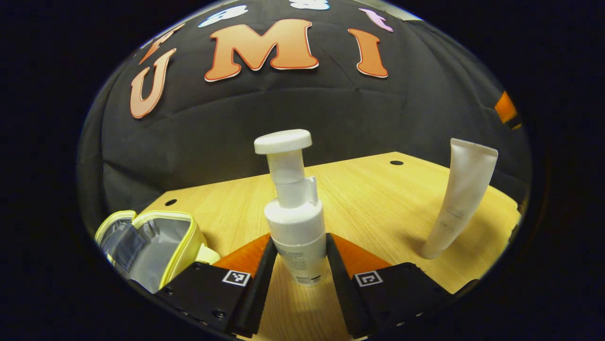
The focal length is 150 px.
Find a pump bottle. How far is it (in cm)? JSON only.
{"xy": [295, 213], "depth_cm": 9.8}
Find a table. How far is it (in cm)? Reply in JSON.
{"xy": [368, 199], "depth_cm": 30.9}
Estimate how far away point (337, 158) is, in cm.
57.8
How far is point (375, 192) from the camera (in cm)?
32.7
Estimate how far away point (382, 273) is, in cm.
6.2
